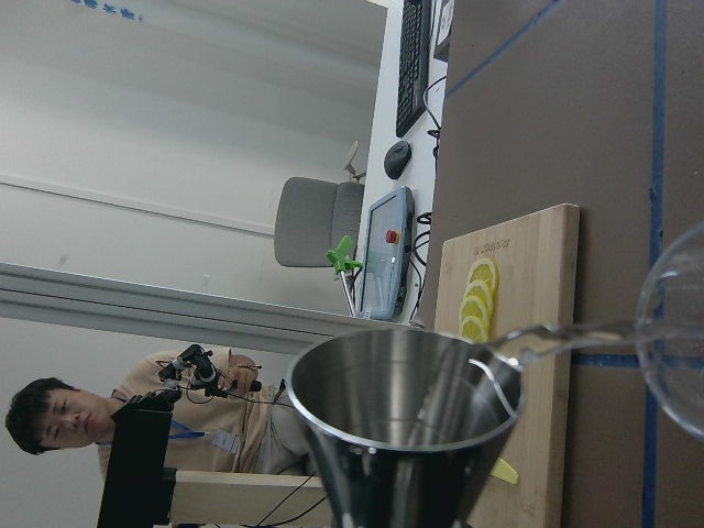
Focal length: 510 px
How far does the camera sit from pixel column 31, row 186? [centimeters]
Around 234.1 centimeters.
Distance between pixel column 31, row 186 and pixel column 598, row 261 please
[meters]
approx 2.565 meters
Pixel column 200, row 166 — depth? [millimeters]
Roughly 2588 millimeters from the viewpoint.
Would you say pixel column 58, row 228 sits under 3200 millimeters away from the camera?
yes
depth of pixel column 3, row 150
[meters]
I'd estimate 2.337 meters.
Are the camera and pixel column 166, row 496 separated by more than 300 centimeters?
no
